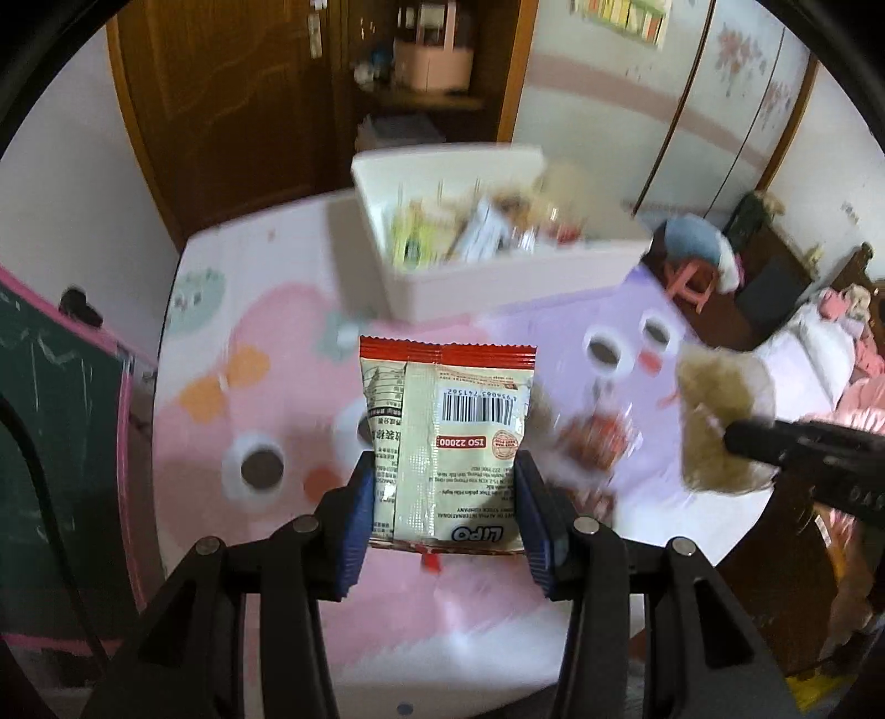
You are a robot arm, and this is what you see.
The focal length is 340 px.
Question: In the real world, how wide is the red-and-white packet seen at [447, 408] in cm?
Answer: ~4.9cm

Question: What is the distance between the red-and-white packet seen at [447, 408] and the white bin seen at [453, 288], measured point to point in cm?
Answer: ~19.8cm

Question: Range to the red-and-white packet seen at [447, 408] in cm?
Answer: ~11.8cm

